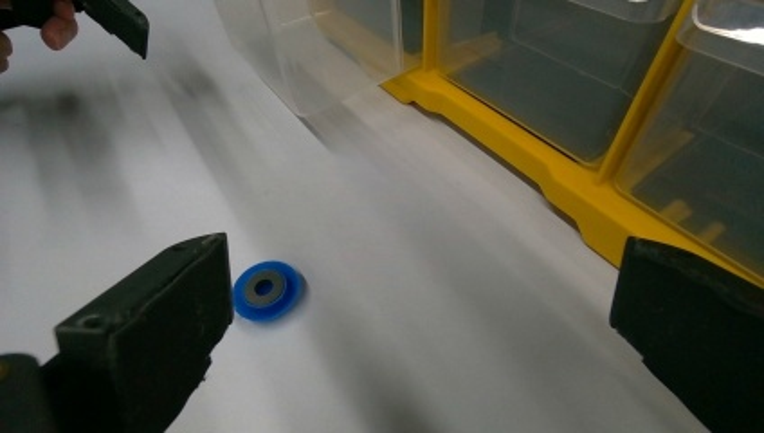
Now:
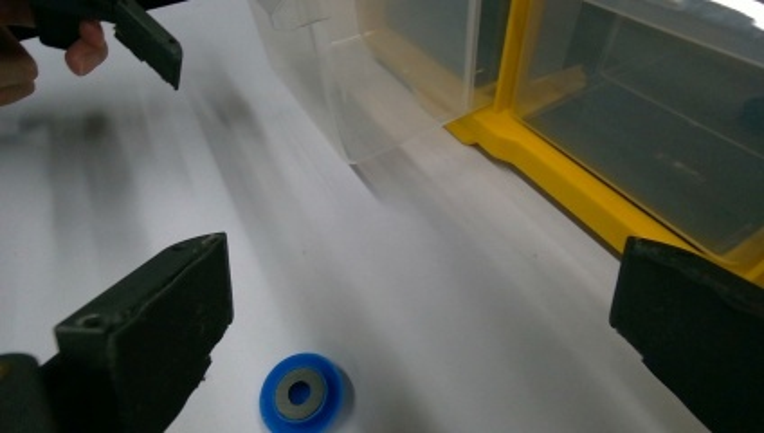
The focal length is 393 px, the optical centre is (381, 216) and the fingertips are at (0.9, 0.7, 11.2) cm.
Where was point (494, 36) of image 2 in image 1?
[416, 8]
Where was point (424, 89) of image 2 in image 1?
[366, 58]
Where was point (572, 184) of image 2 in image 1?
[486, 124]
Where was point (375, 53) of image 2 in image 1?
[326, 32]
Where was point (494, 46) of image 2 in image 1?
[418, 16]
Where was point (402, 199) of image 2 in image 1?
[351, 148]
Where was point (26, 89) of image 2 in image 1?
[2, 65]
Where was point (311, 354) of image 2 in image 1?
[276, 261]
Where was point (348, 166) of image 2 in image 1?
[299, 120]
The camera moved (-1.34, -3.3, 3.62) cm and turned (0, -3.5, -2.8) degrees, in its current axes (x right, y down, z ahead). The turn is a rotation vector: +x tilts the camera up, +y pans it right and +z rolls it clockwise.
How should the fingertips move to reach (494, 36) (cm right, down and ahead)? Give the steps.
In image 1: (416, 8)
Lens distortion: small
Corrected for the turn = (416, 8) rotated by (0, 3.5, 2.8) degrees = (451, 9)
Parallax in x = 451 − 494 = -43 px
Pixels from centre = 451 − 381 = 70 px
Depth = (focal length × move right − pixels from centre × move ahead) ÷ parallax = (393 × (-1.34) − 70 × 3.62) ÷ (-43) = (-526.62 − 253.4) ÷ (-43) = -780.02 ÷ (-43) = 18.1 cm
Right of the camera = (x − centre x) × depth ÷ focal length = (494 − 381) × 18.1 ÷ 393 = 5.2 cm
Down from the camera = (y − centre y) × depth ÷ focal length = (36 − 216) × 18.1 ÷ 393 = -8.3 cm
From the fingertips = (right, down, depth) − fingertips = (5.2, -8.3, 18.1) − (0.9, 0.7, 11.2) = (4.3, -9.0, 6.9) cm
Between the fingers? no
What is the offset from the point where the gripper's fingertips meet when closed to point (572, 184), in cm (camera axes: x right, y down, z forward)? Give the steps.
In image 1: (486, 124)
Lens distortion: small
Corrected for the turn = (486, 124) rotated by (0, 3.5, 2.8) degrees = (517, 128)
Parallax in y = 128 − 184 = -56 px
Pixels from centre = 128 − 216 = -88 px
Depth = (focal length × move down − pixels from centre × move ahead) ÷ parallax = (393 × (-3.3) − (-88) × 3.62) ÷ (-56) = (-1296.9 − (-318.56)) ÷ (-56) = -978.34 ÷ (-56) = 17.5 cm
Right of the camera = (x − centre x) × depth ÷ focal length = (572 − 381) × 17.5 ÷ 393 = 8.5 cm
Down from the camera = (y − centre y) × depth ÷ focal length = (184 − 216) × 17.5 ÷ 393 = -1.4 cm
From the fingertips = (right, down, depth) − fingertips = (8.5, -1.4, 17.5) − (0.9, 0.7, 11.2) = (7.6, -2.1, 6.3) cm
Between the fingers? no
